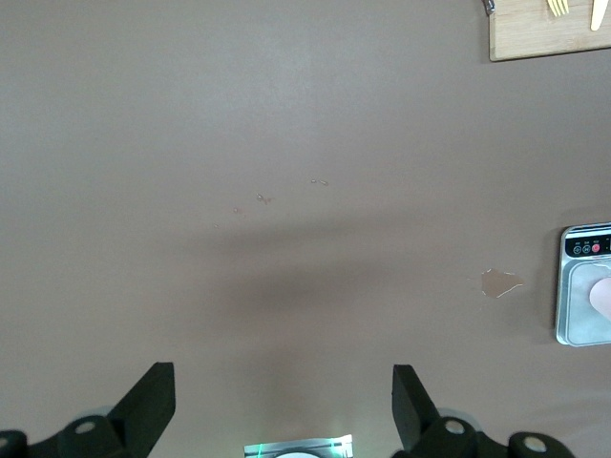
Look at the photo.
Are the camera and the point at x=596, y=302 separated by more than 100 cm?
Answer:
no
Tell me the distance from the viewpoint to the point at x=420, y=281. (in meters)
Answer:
I'd estimate 0.592 m.
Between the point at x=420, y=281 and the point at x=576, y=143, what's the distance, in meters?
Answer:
My estimate is 0.308 m.
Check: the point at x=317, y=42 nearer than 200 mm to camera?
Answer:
no
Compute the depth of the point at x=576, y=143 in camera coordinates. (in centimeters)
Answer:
That's 54.7 cm.
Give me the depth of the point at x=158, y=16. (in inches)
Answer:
Estimated at 19.3 in.
